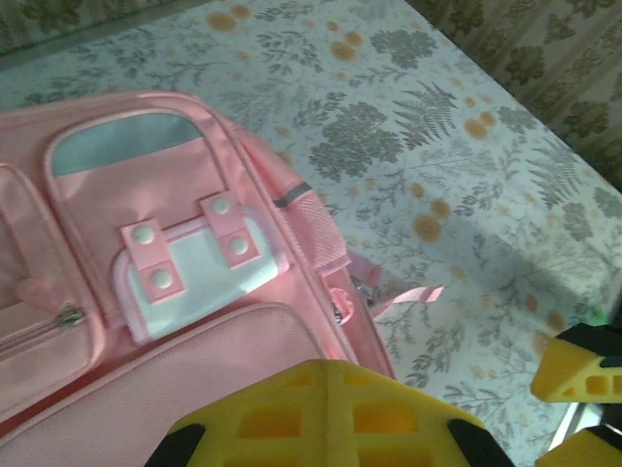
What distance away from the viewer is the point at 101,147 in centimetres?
28.2

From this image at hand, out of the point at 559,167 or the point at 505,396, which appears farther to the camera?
the point at 559,167

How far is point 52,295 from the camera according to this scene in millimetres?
244

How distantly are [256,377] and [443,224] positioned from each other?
33.3 centimetres

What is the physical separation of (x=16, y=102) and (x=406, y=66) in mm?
523

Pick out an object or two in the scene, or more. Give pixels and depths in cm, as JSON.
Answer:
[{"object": "pink strap", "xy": [411, 296], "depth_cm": 43.4}]

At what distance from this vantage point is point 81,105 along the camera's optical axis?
0.29 m

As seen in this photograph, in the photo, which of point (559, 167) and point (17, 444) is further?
point (559, 167)

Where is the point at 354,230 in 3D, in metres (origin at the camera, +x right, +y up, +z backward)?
(0.052, 0.003, -0.464)

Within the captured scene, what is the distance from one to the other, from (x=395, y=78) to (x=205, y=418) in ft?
2.03

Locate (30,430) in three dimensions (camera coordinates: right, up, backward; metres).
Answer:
(-0.152, -0.107, -0.213)

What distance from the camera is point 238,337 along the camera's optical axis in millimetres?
270

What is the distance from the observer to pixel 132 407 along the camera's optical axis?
0.773ft

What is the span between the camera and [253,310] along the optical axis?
0.914ft

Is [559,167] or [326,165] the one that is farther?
[559,167]

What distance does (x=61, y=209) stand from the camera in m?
0.26

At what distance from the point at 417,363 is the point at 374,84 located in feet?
1.32

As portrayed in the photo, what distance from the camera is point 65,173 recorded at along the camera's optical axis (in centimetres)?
26.8
